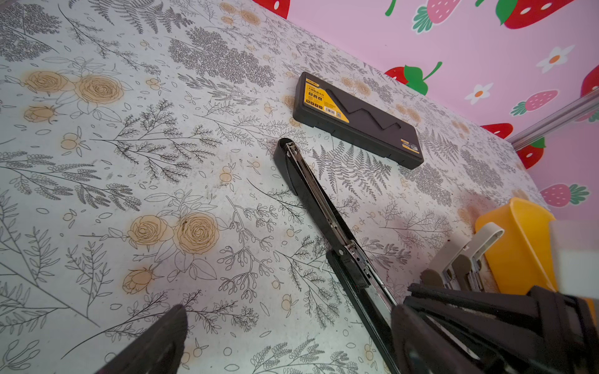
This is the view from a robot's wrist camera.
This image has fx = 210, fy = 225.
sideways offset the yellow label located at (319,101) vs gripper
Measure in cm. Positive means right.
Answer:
4.9
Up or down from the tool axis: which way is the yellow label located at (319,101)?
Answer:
up
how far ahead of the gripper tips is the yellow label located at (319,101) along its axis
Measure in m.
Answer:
0.293
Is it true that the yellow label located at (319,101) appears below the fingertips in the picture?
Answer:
no
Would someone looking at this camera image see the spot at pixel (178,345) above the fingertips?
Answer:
no
